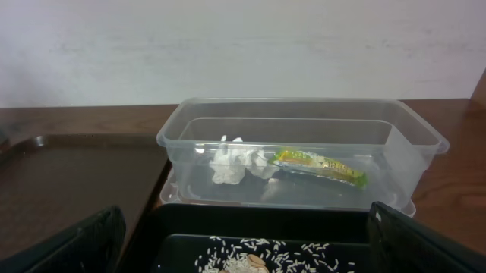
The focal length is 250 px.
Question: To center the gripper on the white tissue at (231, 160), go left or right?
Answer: left

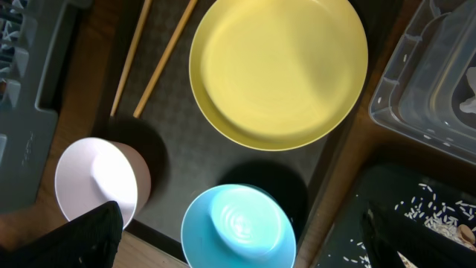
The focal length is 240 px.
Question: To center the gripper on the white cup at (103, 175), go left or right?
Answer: left

